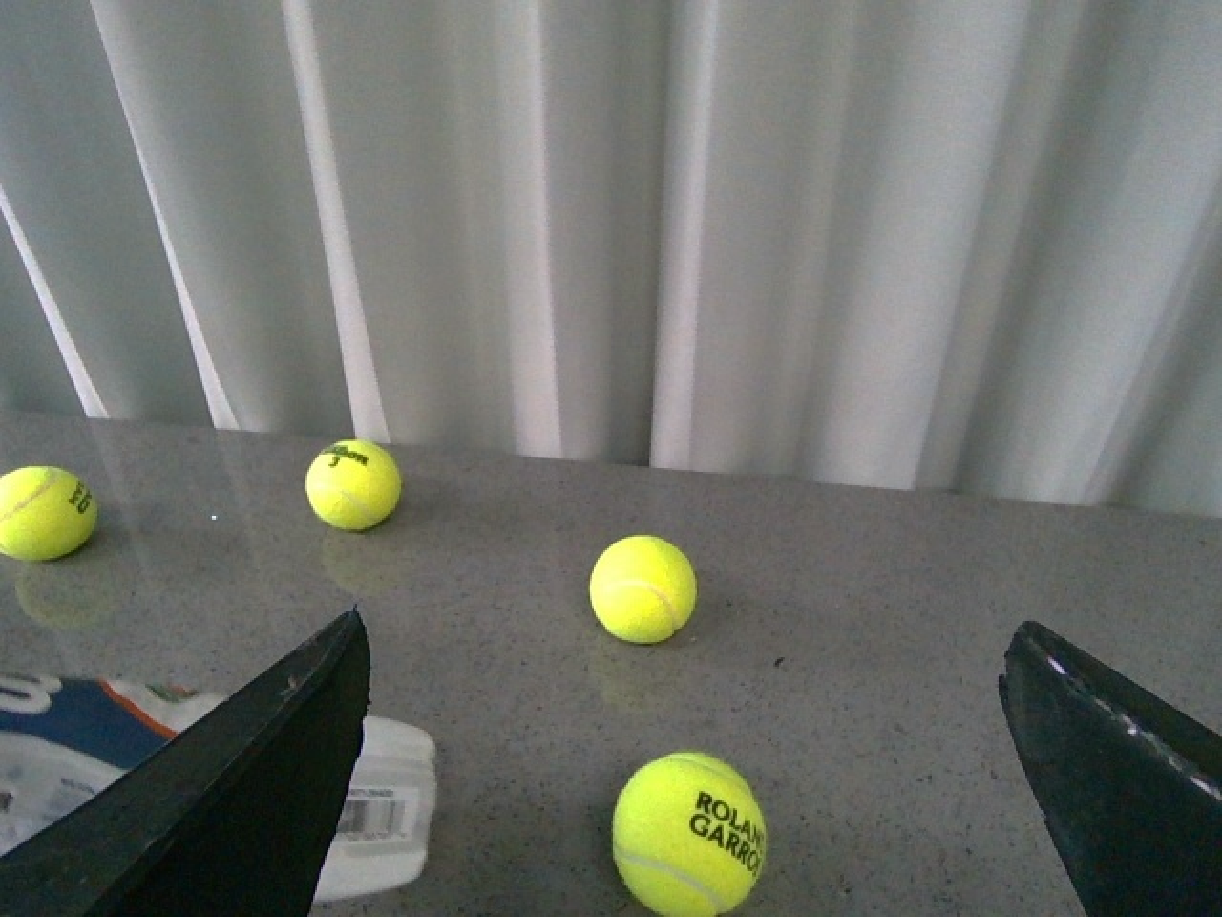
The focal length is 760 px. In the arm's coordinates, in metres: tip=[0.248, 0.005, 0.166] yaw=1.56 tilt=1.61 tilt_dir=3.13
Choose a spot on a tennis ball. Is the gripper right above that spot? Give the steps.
Tennis ball: pixel (690, 835)
Where the gripper would land: below the image
Gap right in the image ≈ 0.021 m
Gap up in the image ≈ 0.122 m
Image right, in the arm's axes = (cos(yaw), sin(yaw)) = (cos(1.56), sin(1.56)) = (0.011, 1.000)
Image up, in the arm's axes = (-sin(yaw), cos(yaw)) = (-1.000, 0.011)
Move = gap right × image right + gap up × image up = 0.021 × (0.011, 1.000) + 0.122 × (-1.000, 0.011) = (-0.122, 0.022) m
New position = tip + move = (0.248, 0.005) + (-0.122, 0.022) = (0.126, 0.027) m
Distance to move = √((-0.122)² + 0.022²) = 0.124 m
Lined up (within 0.02 m)? 0.124 ≥ 0.02, so no
